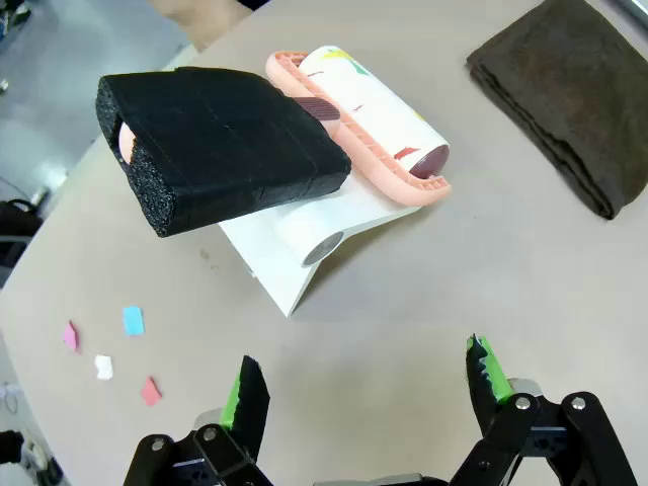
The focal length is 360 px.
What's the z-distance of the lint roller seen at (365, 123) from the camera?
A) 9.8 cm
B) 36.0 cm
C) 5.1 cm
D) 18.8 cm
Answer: D) 18.8 cm
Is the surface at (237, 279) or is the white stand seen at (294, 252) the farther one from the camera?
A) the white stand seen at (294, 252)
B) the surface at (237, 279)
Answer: B) the surface at (237, 279)
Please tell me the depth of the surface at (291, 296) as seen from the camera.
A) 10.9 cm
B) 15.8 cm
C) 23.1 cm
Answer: C) 23.1 cm
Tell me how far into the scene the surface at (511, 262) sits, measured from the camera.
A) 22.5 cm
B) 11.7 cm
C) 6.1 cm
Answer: A) 22.5 cm
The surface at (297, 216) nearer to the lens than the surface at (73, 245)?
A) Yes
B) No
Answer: A) Yes
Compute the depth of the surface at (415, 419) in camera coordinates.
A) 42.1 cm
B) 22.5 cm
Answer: B) 22.5 cm
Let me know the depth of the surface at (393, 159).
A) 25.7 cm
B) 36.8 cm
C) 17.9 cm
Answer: C) 17.9 cm
